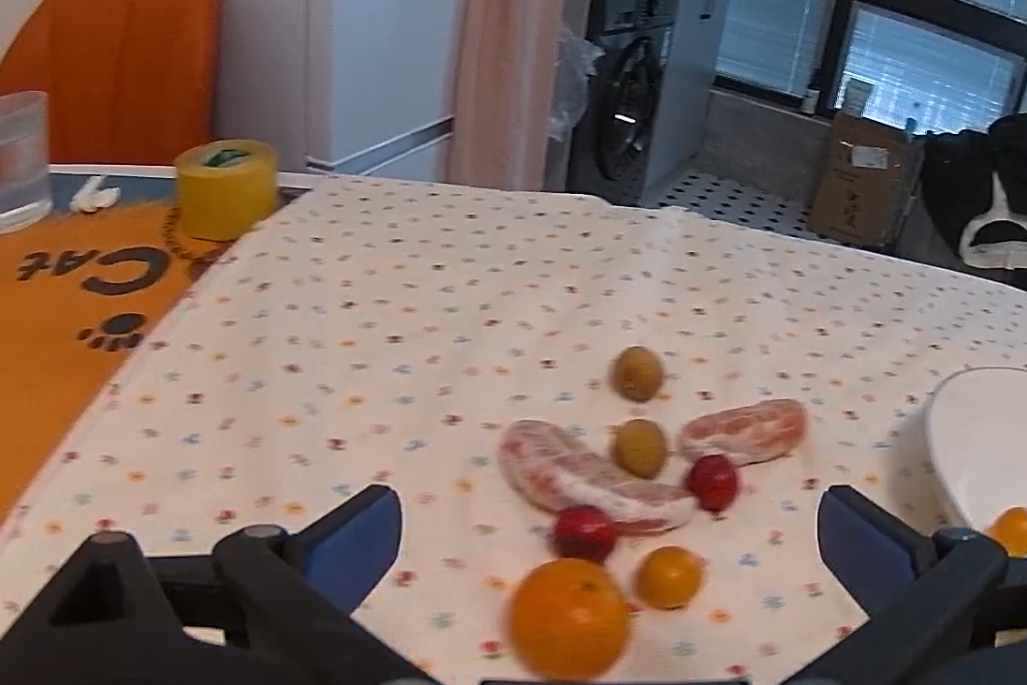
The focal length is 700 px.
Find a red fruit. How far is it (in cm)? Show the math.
Location: (585, 532)
Endpoints: (554, 527), (616, 539)
Size in the image = √((616 - 554)² + (539 - 527)²) = 63 px
Physical size ≈ 2.4 cm
Distance from the camera = focal length × physical size / size in the image = 700 × 2.4 / 63 = 26.7 cm
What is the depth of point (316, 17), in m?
0.827
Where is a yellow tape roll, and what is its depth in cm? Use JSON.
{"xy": [227, 182], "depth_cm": 41.9}
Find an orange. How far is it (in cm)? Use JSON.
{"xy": [564, 617], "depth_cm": 21.0}
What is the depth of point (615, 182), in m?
2.032
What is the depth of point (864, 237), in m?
2.465
